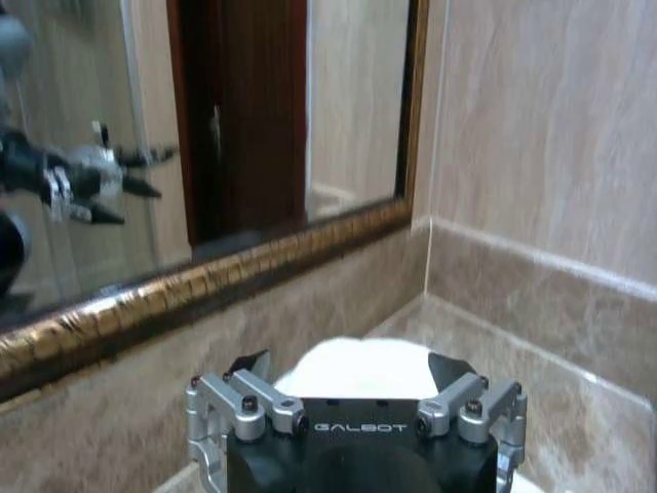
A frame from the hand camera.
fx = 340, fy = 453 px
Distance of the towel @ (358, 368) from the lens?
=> 31.2 cm
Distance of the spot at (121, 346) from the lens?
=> 27.2 cm
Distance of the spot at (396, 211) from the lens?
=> 50.9 cm
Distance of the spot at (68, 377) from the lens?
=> 24.9 cm
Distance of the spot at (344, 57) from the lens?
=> 67.6 cm
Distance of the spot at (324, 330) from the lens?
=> 44.2 cm
